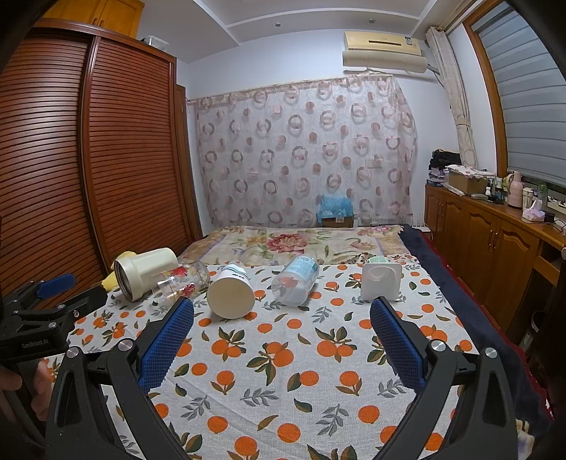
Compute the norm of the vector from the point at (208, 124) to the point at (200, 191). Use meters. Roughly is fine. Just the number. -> 0.8
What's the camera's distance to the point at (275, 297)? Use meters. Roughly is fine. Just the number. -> 0.3
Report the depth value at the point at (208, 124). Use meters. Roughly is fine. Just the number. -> 2.1
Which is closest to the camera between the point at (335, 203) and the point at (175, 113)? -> point at (175, 113)
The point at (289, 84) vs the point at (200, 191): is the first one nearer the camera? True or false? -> True.
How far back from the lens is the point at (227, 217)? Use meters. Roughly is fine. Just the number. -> 2.4
